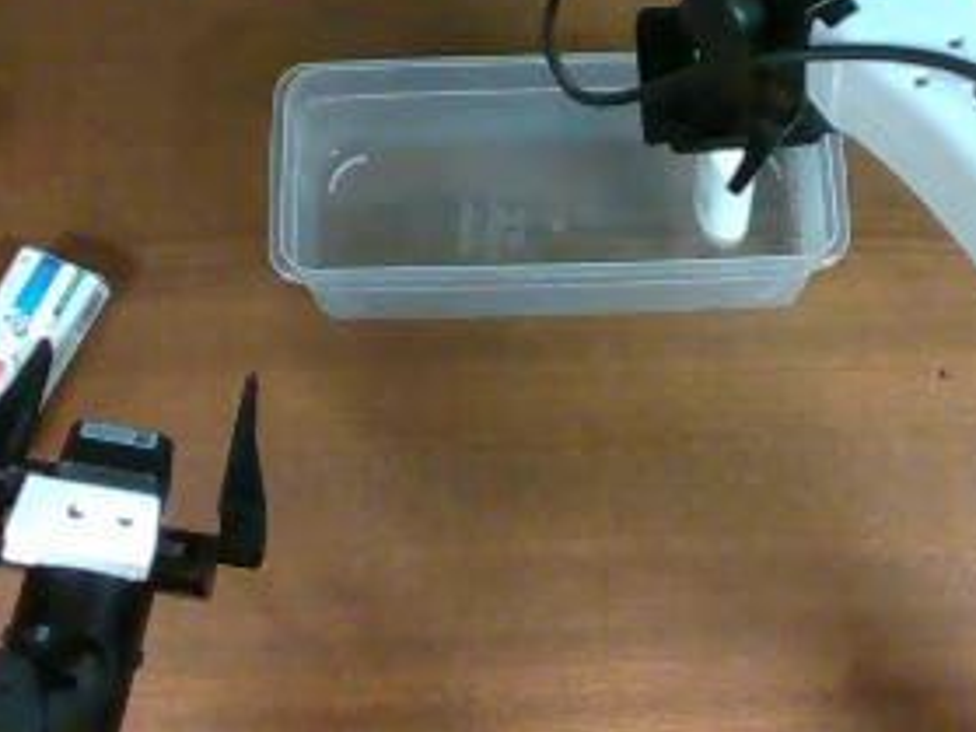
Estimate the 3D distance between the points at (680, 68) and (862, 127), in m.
0.189
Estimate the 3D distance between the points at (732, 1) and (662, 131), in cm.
17.5
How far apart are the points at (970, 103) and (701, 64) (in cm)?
19.6
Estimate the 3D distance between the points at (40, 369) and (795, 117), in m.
0.373
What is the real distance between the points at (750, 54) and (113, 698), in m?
0.383
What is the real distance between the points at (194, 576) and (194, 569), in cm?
1.1
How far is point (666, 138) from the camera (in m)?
0.738
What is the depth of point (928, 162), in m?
0.536
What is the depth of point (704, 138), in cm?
73.8
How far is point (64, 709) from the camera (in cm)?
62.1
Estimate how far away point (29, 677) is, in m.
0.600
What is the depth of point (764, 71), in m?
0.637
